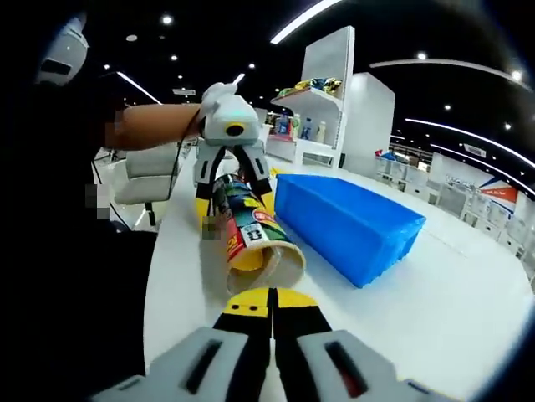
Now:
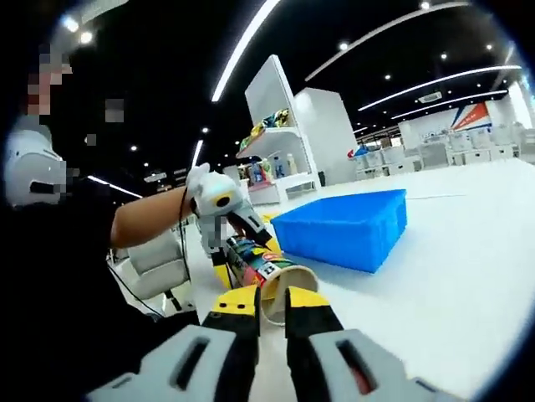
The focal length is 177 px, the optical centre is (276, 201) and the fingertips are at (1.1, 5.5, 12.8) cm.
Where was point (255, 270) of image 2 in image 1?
[237, 227]
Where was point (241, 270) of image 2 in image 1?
[222, 216]
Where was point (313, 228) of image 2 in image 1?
[319, 205]
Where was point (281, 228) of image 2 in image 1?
[284, 187]
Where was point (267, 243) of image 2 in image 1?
[263, 195]
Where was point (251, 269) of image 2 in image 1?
[233, 223]
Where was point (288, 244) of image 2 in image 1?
[285, 208]
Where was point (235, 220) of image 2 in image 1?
[240, 157]
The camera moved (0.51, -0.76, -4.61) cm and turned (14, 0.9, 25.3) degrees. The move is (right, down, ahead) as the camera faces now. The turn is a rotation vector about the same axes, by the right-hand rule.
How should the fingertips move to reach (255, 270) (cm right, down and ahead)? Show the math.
Same point in image 1: (237, 227)
Lens distortion: too large to triangulate
Depth ≈ 17.7 cm
Right of the camera ≈ -2.3 cm
Down from the camera ≈ 7.4 cm
Offset = (right, down, depth) - fingertips = (-2.3, 7.4, 17.7) - (1.1, 5.5, 12.8) = (-3.4, 1.9, 4.9) cm
Between the fingers? no
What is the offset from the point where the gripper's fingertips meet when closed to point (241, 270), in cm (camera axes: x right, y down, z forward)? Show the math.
Same point in image 1: (222, 216)
Lens distortion: too large to triangulate
Depth ≈ 20.9 cm
Right of the camera ≈ -4.5 cm
Down from the camera ≈ 8.8 cm
Offset = (right, down, depth) - fingertips = (-4.5, 8.8, 20.9) - (1.1, 5.5, 12.8) = (-5.6, 3.3, 8.1) cm
Between the fingers? no
